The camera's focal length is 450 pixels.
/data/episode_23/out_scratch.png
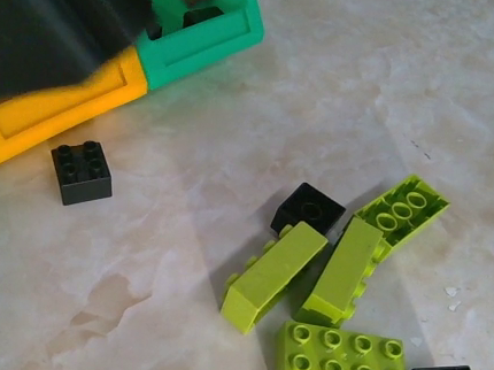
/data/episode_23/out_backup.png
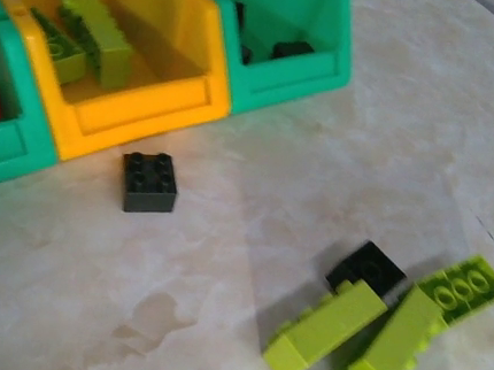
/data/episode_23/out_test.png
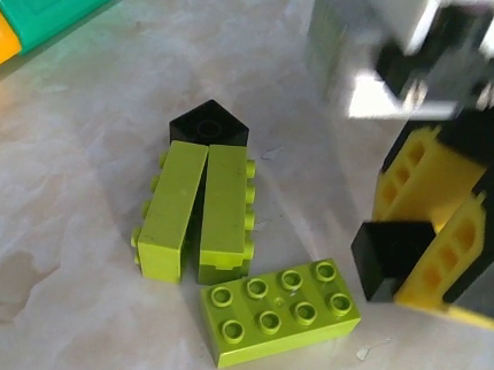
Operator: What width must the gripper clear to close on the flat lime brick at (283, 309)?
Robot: 3.4 centimeters
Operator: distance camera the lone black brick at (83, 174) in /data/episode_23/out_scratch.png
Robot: 27.6 centimeters
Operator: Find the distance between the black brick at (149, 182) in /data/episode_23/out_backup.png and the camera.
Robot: 27.2 centimeters
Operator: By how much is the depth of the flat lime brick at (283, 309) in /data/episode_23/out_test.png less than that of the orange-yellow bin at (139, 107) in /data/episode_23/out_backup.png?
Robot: 7.9 centimeters
